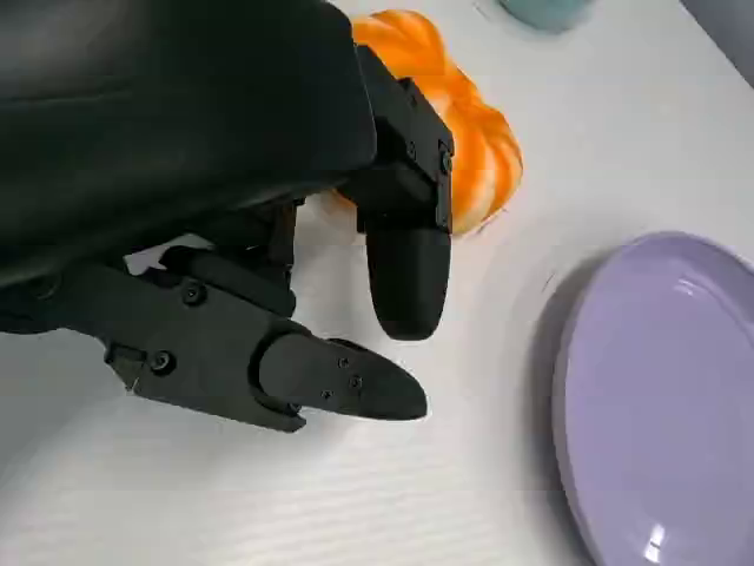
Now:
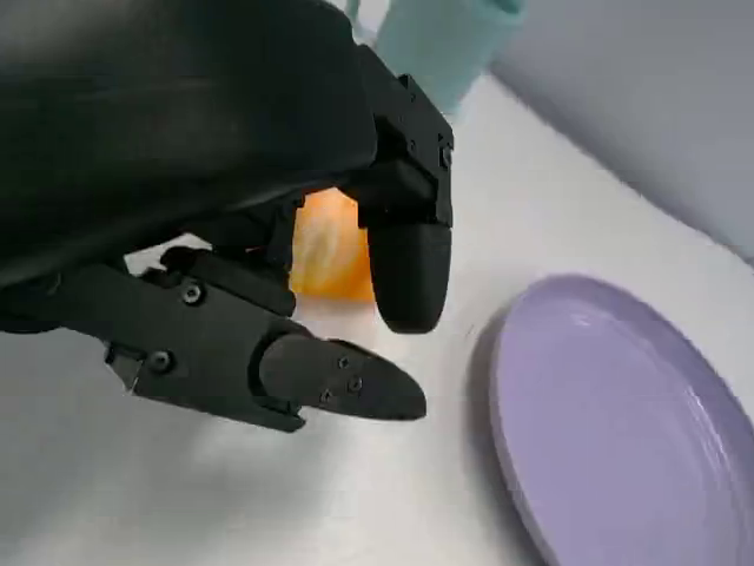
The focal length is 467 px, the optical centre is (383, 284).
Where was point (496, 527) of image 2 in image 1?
[537, 492]
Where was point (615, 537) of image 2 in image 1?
[660, 520]
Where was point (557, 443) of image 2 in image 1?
[620, 417]
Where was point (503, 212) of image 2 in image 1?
[613, 146]
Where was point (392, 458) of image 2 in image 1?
[442, 409]
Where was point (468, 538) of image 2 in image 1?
[506, 498]
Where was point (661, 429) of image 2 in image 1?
[741, 418]
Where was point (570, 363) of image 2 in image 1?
[654, 333]
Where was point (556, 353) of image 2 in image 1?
[641, 319]
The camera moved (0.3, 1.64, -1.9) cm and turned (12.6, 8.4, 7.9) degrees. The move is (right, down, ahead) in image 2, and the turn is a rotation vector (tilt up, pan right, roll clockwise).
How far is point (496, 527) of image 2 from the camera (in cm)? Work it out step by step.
Same point in image 1: (537, 492)
Lens distortion: small
With the camera's turn undone = (537, 492) rotated by (-12.6, -8.4, -7.9) degrees = (515, 596)
Parallax in y = 596 - 527 = 69 px
Pixels from centre = 596 - 284 = 312 px
Depth = (focal length * move down - pixels from centre * move ahead) / parallax = (467 * 1.64 - 312 * (-1.9)) / 69 = (765.88 - (-592.8)) / 69 = 1358.68 / 69 = 19.7 cm
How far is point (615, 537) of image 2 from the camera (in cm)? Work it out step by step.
Same point in image 1: (660, 520)
Lens distortion: small
With the camera's turn undone = (660, 520) rotated by (-12.6, -8.4, -7.9) degrees = (641, 599)
Parallax in y = 599 - 537 = 62 px
Pixels from centre = 599 - 284 = 315 px
Depth = (focal length * move down - pixels from centre * move ahead) / parallax = (467 * 1.64 - 315 * (-1.9)) / 62 = (765.88 - (-598.5)) / 62 = 1364.38 / 62 = 22.0 cm
